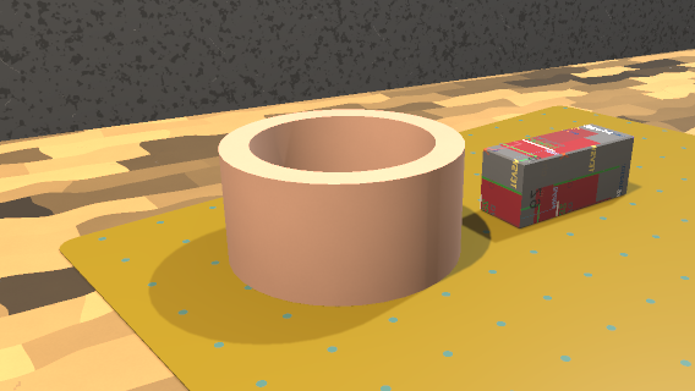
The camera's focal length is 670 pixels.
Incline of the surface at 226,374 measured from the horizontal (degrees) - 0 degrees
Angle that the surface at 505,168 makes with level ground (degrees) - 90 degrees
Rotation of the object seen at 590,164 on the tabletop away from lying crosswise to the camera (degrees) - 31 degrees
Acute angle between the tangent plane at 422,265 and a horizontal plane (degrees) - 90 degrees
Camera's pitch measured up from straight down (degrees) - 68 degrees
